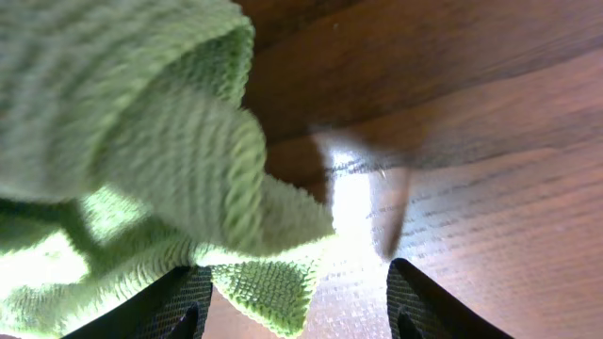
Which one, up or down in the camera frame, makes the tool point straight at the green cloth at pixel (141, 196)? Tell me briefly.

It has to go up to point at the green cloth at pixel (141, 196).

how far left-right is the green cloth at pixel (141, 196) relative to the hand
Use millimetres. Tell me briefly.

32 mm to the left, roughly.

How far back from the lens is the green cloth at pixel (141, 196), in millimetres? Tell me briefly.

About 62 mm.

